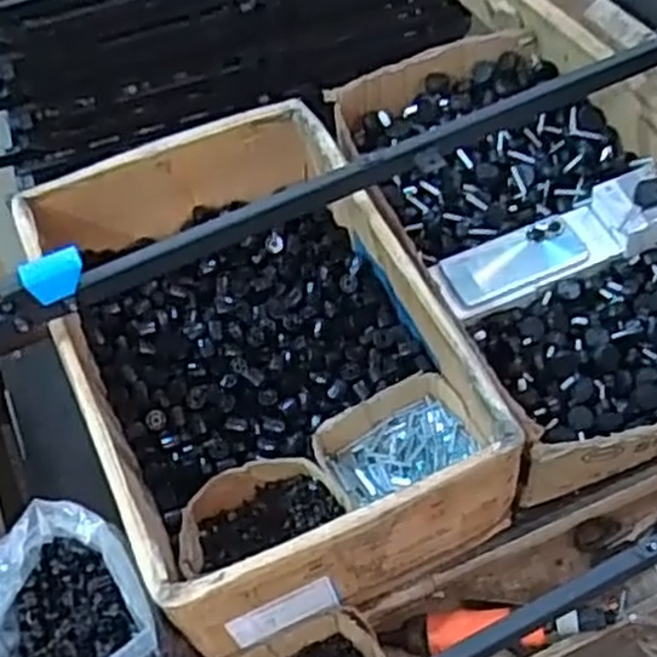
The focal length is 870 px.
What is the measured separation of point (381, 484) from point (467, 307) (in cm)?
22.0

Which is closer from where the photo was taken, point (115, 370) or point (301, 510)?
point (301, 510)

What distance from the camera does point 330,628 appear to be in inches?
32.42

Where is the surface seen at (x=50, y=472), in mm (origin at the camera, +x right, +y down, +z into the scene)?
(-338, 178, 1088)

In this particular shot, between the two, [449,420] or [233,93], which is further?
[233,93]

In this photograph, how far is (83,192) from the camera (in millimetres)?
1016

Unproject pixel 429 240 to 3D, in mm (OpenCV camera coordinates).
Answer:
(123, -104, 1056)

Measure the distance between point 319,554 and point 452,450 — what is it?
217mm

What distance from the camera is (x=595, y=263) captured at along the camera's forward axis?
3.274ft

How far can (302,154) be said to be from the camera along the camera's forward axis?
1.088 m

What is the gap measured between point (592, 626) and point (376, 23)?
4.879 feet

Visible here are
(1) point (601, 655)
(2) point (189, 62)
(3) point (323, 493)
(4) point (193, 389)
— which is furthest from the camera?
(2) point (189, 62)

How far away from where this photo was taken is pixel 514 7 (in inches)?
45.57

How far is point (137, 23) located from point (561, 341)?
114.3cm

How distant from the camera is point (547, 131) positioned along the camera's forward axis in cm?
113.9

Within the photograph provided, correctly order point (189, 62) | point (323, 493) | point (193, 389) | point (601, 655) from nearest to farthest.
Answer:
point (323, 493) → point (193, 389) → point (601, 655) → point (189, 62)

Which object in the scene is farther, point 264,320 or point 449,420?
point 264,320

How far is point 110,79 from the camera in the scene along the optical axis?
1817 millimetres

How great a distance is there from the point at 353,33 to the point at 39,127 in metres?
0.670

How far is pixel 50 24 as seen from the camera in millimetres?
1662

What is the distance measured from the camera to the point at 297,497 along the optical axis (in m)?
0.872

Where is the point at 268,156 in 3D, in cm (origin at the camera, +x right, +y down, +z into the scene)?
(-6.9, -20.2, 108.0)

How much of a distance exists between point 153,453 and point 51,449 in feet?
0.737
